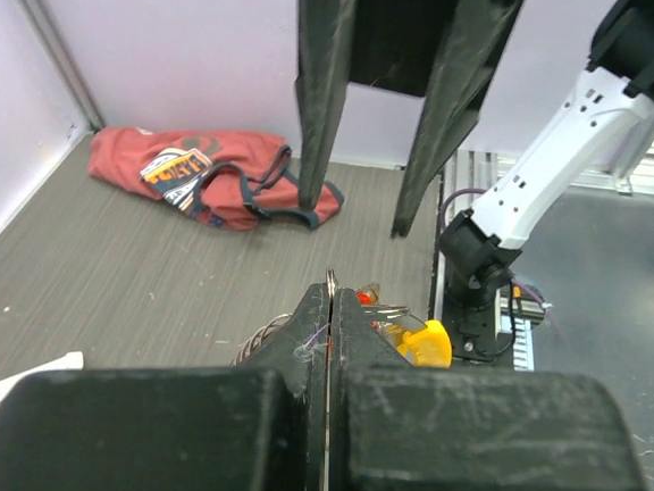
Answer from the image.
> Tell me the distance from the viewpoint to the spot at column 123, row 460.
[a] 0.01 meters
[b] 0.03 meters
[c] 0.02 meters
b
> How far is the spot at column 183, row 167 from me, looking through this camera?
[a] 0.54 meters
[b] 0.76 meters
b
> What depth would a depth sensor at the camera report for the spot at column 252, row 168?
[a] 1.17 meters
[b] 1.77 meters
[c] 0.78 meters
c
